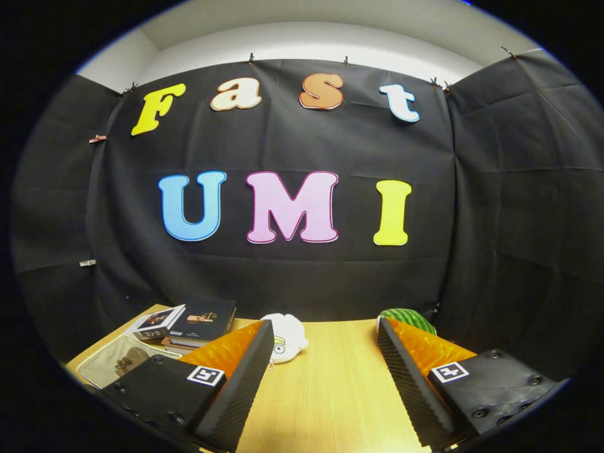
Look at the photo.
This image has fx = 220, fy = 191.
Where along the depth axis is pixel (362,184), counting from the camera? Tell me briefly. I'd estimate 0.862 m.
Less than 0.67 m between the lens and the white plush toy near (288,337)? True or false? True
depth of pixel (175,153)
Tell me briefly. 0.813 m or so.
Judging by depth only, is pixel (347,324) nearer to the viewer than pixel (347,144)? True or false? True
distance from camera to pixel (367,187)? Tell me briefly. About 0.863 m.
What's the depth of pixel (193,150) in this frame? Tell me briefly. That's 0.818 m.
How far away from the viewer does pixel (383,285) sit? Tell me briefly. 0.887 m or so.
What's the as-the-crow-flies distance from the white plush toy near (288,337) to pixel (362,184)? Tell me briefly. Looks like 0.705 m.
